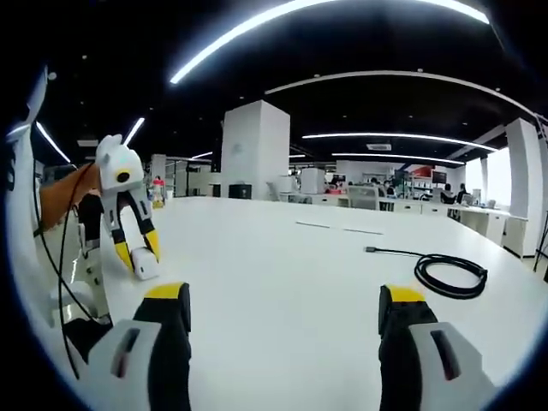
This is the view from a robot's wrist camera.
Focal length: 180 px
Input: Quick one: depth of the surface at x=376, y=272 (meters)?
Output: ~0.25 m
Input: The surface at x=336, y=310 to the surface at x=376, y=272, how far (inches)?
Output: ~5 in
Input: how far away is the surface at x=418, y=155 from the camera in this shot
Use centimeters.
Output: ~443 cm
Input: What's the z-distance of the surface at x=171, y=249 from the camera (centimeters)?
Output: ~31 cm
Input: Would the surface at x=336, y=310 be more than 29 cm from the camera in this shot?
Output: nope
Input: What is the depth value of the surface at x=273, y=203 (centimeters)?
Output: ~134 cm
